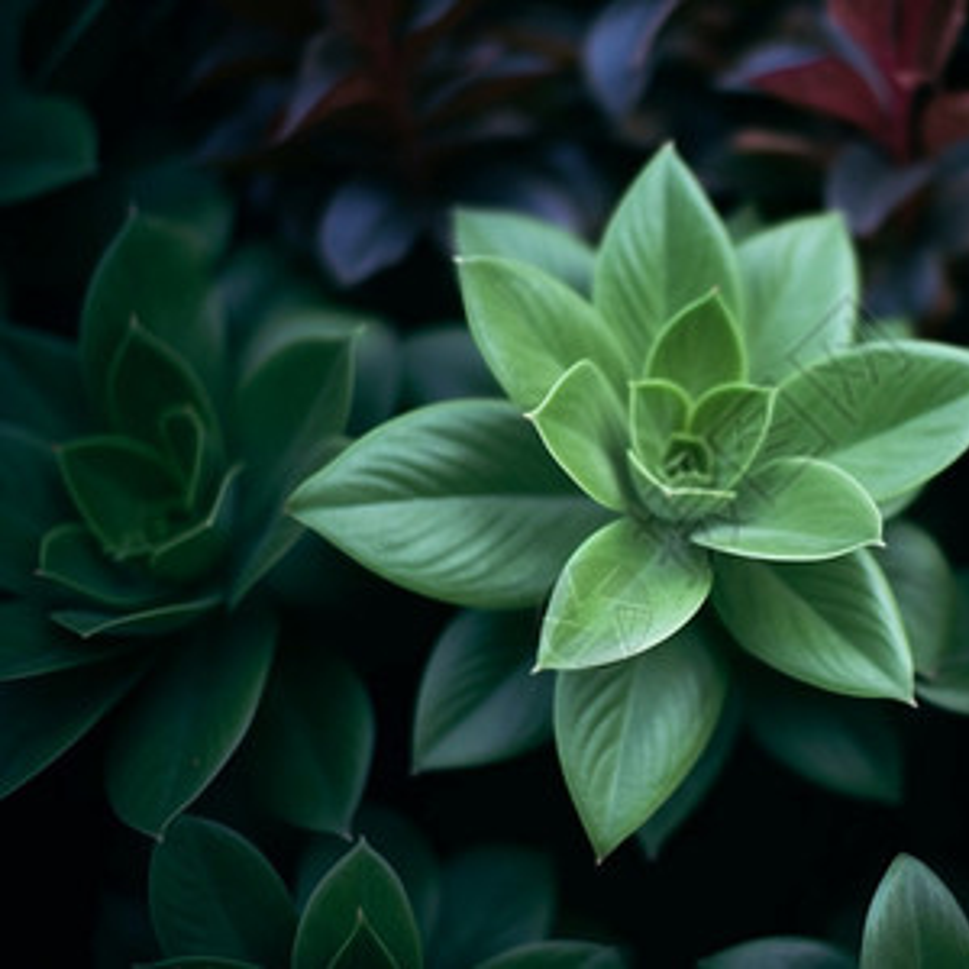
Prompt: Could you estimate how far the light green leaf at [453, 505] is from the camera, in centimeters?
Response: 53.1

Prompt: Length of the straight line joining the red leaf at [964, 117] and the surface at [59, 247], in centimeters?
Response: 28.6

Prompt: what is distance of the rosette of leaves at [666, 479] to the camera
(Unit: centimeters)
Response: 55.2

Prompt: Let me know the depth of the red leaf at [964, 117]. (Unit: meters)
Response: 0.626

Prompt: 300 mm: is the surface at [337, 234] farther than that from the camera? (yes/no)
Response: yes

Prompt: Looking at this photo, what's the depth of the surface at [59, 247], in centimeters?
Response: 65.7

